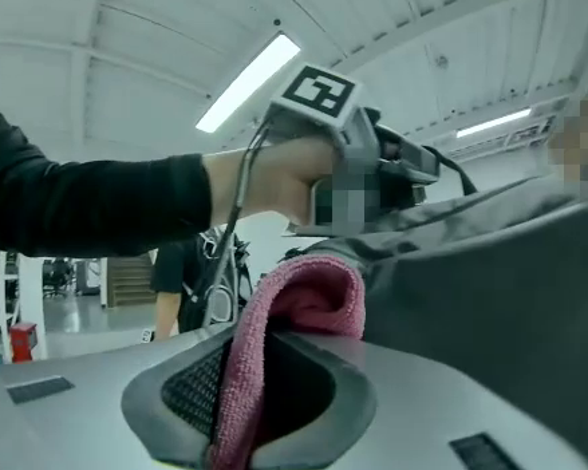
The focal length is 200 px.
> Compare the depth of the point at x=196, y=194 and the point at x=366, y=225; which is closer to the camera?
The point at x=196, y=194.
> Please verify whether the lens is less than 7 centimetres from the point at x=303, y=149. Return a boolean.
False
> Now determine: the point at x=131, y=145 or the point at x=256, y=83, which is farther from the camera?
The point at x=131, y=145.
> If you stretched a string from the point at x=366, y=225 straight to the point at x=296, y=109, how long would it be (cm)? Roughly is fine. Say it as you would aloud.
Eleven centimetres.
> Give me the direct distance from the point at x=303, y=149 to the point at x=326, y=102. In cm, please. Roughly is fine. Say it as you would aloud.
Four centimetres.
